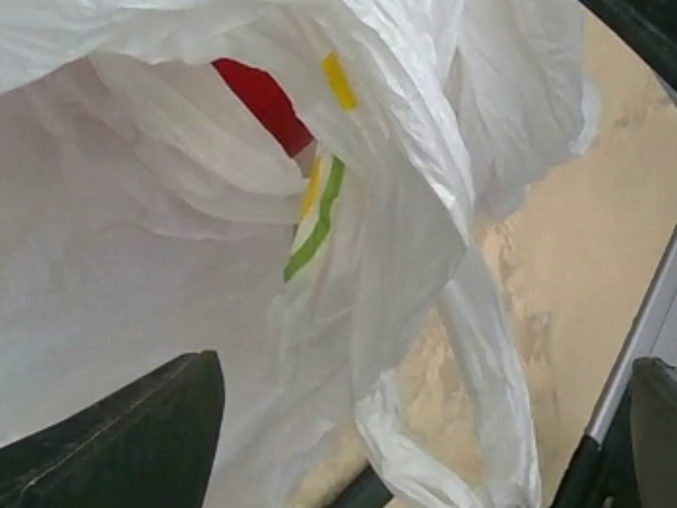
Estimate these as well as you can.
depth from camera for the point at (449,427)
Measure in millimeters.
I'd estimate 410 mm.
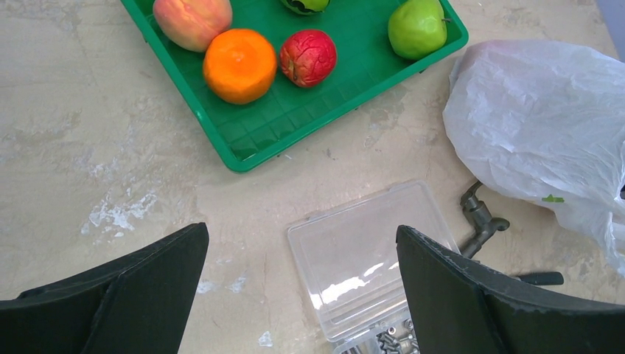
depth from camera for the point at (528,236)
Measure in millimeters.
I'd estimate 473 mm.
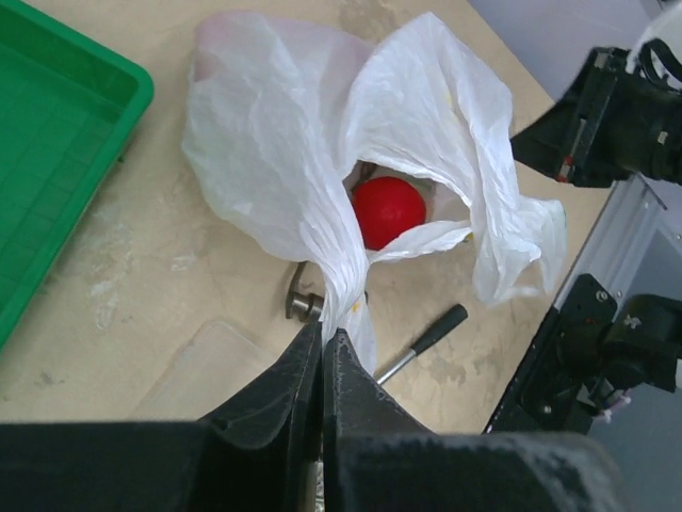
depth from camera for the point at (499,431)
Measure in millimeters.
I'd estimate 499 mm.
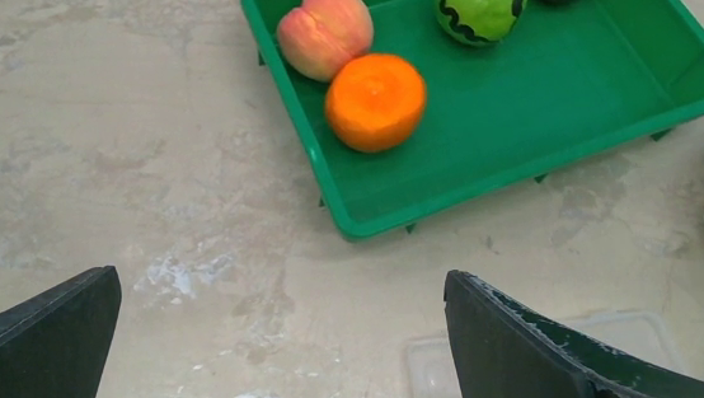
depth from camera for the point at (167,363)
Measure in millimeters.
I'd estimate 394 mm.
